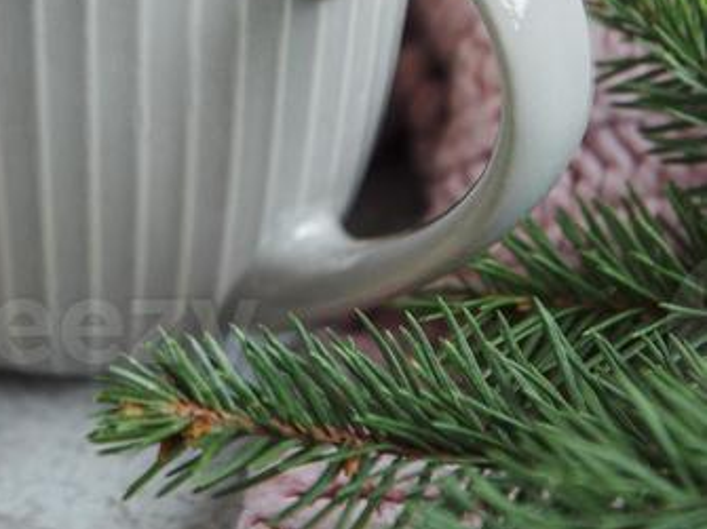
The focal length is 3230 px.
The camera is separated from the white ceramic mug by 41.1 centimetres.
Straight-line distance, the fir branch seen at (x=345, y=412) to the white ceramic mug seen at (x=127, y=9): 5.9 centimetres.
